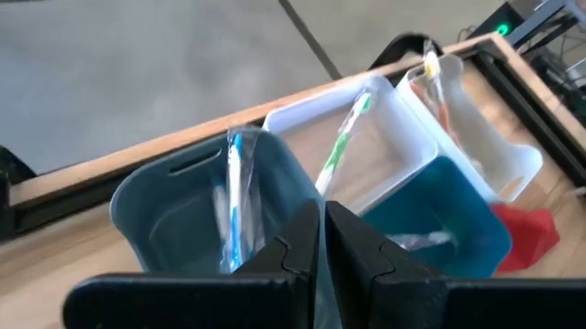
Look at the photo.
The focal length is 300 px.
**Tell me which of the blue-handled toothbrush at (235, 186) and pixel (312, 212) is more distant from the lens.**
The blue-handled toothbrush at (235, 186).

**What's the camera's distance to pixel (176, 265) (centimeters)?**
26.0 centimeters.

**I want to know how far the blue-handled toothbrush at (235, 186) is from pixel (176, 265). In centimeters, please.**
9.5 centimeters.

